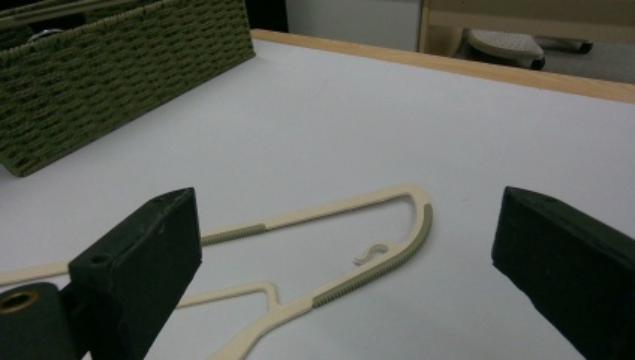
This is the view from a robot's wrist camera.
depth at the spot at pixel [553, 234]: 7.5 cm
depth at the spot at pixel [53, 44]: 34.3 cm
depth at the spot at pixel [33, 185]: 34.9 cm
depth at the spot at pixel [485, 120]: 34.4 cm
